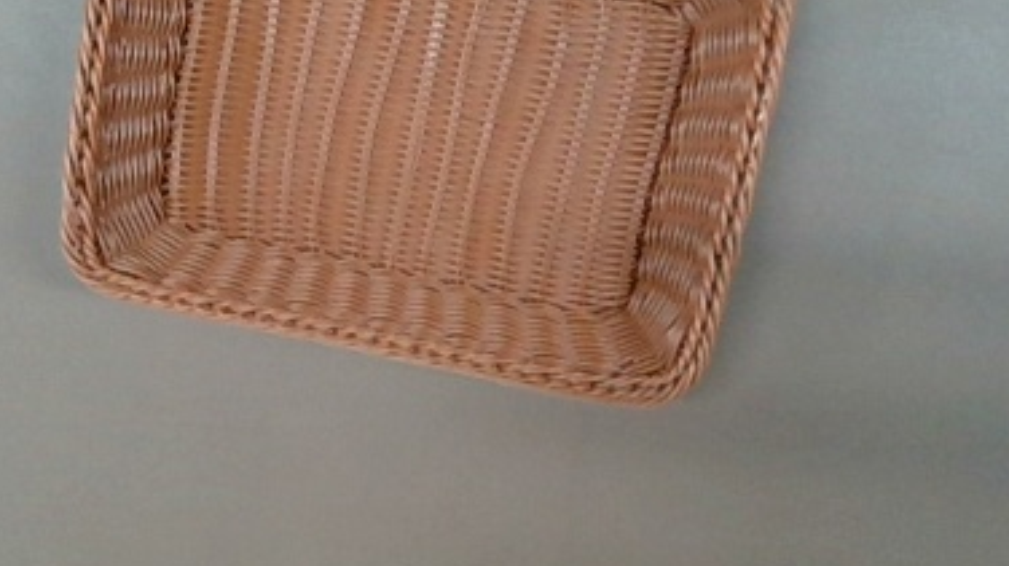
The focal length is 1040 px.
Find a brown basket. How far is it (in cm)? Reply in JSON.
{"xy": [414, 108], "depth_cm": 58.0}
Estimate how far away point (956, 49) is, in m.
0.569
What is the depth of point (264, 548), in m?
0.634
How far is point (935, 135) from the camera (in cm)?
57.7
